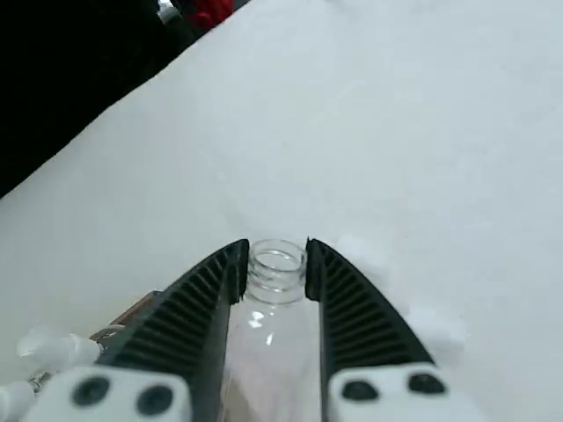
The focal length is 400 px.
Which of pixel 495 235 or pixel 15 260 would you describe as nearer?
pixel 495 235

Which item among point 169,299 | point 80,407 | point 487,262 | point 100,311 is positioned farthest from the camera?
point 100,311

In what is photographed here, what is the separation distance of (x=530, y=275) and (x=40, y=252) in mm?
441

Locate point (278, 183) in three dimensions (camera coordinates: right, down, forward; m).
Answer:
(-0.010, -0.025, 0.357)

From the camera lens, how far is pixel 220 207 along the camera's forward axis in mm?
364

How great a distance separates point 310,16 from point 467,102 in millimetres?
175

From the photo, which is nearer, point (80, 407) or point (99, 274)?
point (80, 407)

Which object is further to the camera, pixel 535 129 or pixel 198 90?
pixel 198 90

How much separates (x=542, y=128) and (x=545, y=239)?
3.56 inches

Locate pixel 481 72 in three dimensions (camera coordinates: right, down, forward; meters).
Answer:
(0.164, -0.118, 0.340)

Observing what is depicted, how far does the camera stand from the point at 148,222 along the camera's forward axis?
379mm

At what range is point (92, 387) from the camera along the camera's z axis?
7.4cm

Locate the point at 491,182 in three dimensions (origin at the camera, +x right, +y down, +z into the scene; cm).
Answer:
(15.8, -2.3, 31.2)

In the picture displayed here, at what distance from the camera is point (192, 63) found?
0.417 meters

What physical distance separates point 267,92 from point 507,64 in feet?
0.692

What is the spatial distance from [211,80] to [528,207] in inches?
12.17

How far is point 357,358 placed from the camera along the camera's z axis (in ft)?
0.292

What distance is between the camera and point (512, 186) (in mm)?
308

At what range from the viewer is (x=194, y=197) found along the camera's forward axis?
0.374 m

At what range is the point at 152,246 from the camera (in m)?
0.370

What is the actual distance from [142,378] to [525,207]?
0.307m

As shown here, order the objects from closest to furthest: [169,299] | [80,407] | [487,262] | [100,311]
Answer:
[80,407] < [169,299] < [487,262] < [100,311]

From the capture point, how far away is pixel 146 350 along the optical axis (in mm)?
87
